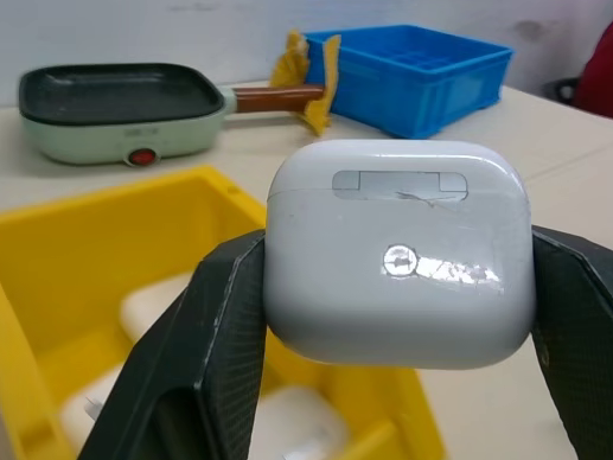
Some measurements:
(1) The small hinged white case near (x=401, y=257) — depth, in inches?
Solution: 3.4 in
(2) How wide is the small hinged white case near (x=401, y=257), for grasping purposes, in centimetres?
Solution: 5.1 cm
